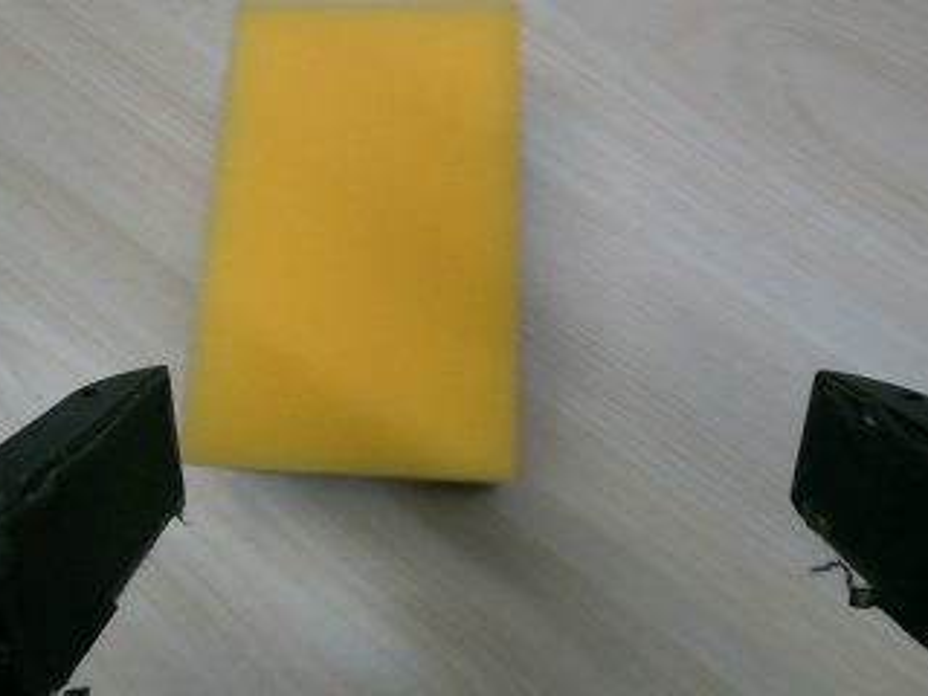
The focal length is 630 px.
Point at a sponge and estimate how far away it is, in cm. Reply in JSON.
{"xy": [358, 242], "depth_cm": 13.3}
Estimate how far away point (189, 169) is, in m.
0.180
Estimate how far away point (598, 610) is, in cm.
14.8
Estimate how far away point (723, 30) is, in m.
0.180
